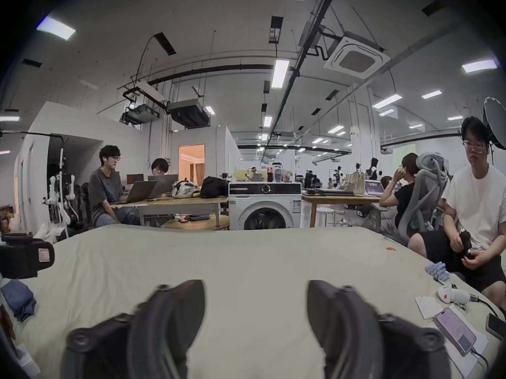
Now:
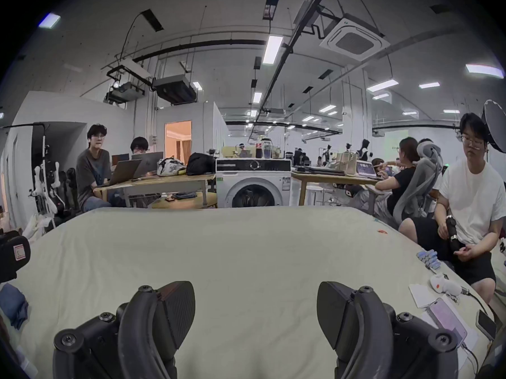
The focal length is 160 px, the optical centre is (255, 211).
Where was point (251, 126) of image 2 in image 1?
[262, 149]
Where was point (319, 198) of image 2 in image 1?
[330, 220]
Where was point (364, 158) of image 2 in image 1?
[374, 177]
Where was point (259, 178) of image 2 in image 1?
[270, 201]
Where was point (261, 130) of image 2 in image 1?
[272, 154]
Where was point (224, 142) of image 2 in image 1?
[236, 166]
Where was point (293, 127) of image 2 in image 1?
[304, 149]
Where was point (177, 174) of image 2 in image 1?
[191, 196]
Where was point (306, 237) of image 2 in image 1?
[315, 256]
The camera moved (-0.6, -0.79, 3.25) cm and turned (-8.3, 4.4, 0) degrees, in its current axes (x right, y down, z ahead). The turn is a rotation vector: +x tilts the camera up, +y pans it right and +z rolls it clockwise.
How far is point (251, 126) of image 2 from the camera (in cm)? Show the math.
Match in image 1: (262, 149)
Lens distortion: too large to triangulate
Estimated depth ≈ 725.6 cm
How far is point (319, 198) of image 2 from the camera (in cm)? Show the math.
Match in image 1: (330, 220)
Lens distortion: too large to triangulate
Estimated depth ≈ 227.9 cm
